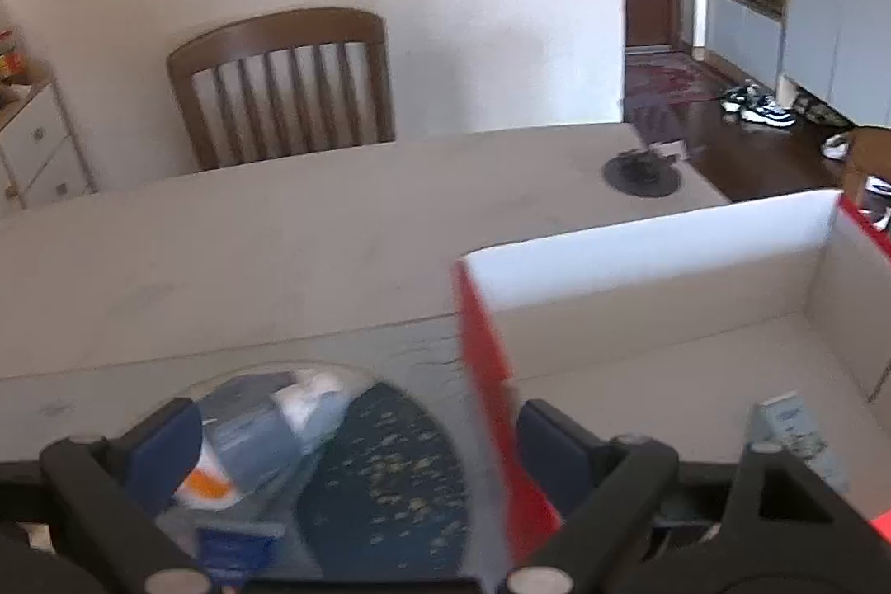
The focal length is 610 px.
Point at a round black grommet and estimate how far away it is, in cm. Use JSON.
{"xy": [638, 176], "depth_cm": 57.1}
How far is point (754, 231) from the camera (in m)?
0.339
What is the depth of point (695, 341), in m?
0.388
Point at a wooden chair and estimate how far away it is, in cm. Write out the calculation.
Position in the image: (285, 82)
Endpoints: (175, 102), (389, 68)
Apparent size = √((389 − 175)² + (102 − 68)²) = 217 px
True size ≈ 45.1 cm
Distance = focal length × true size / apparent size = 610 × 45.1 / 217 = 126.8 cm
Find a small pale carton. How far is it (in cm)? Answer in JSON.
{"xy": [793, 431], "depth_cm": 27.7}
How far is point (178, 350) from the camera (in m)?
0.470
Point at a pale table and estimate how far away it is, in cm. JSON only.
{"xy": [228, 245], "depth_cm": 57.6}
